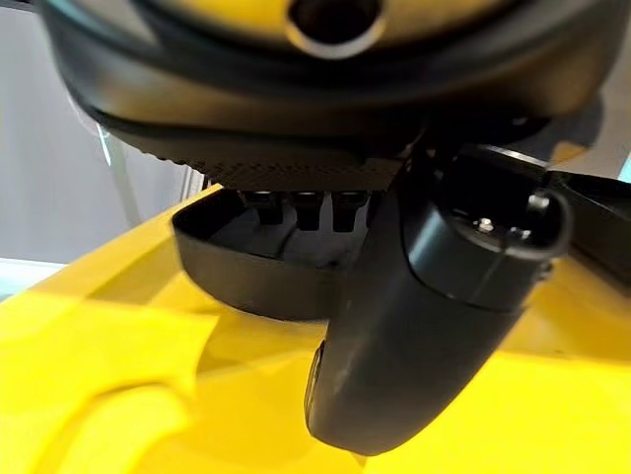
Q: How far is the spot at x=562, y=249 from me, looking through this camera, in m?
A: approx. 0.048 m
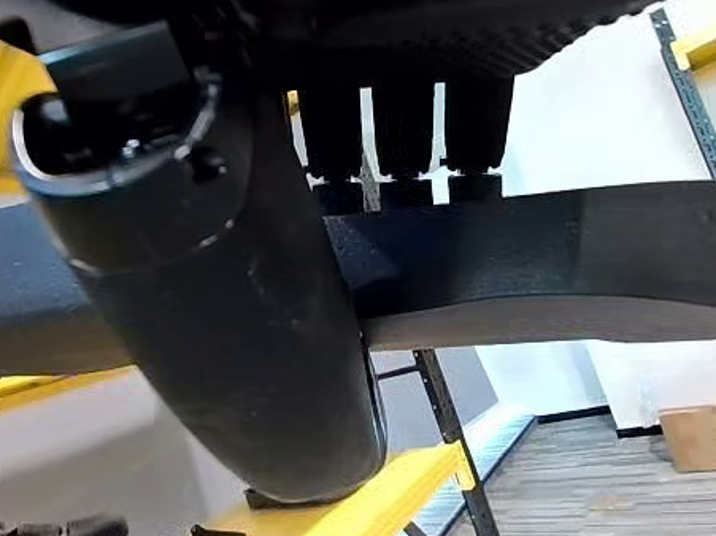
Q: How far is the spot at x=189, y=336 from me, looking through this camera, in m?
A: approx. 0.064 m
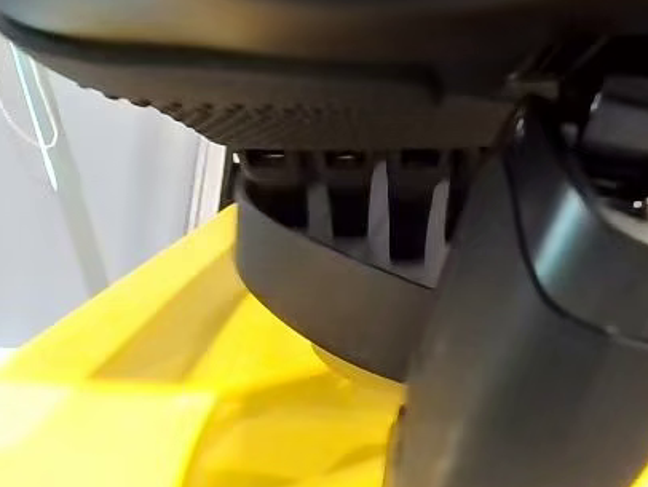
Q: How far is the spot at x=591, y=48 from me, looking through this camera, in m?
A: approx. 0.053 m
